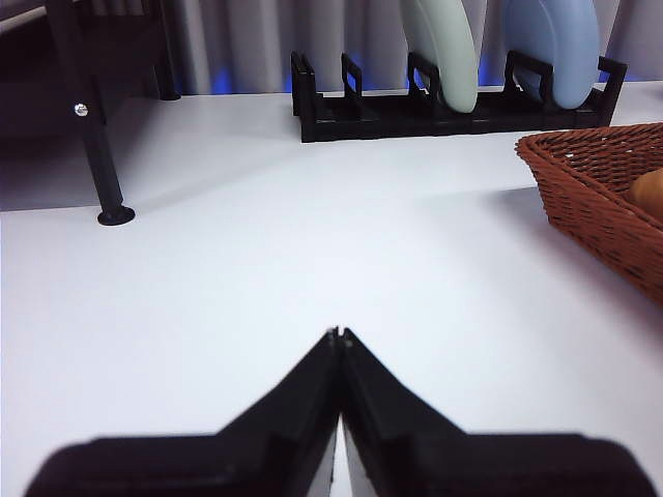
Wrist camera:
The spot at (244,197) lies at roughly 43.6 cm from the camera.
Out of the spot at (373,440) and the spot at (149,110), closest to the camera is the spot at (373,440).
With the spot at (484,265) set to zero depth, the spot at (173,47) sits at 32.7 cm.
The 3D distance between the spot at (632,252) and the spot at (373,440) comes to 29.2 cm.
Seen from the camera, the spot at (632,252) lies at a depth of 30.4 cm.
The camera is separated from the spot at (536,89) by 62.3 cm.
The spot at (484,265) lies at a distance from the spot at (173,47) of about 56.4 cm.
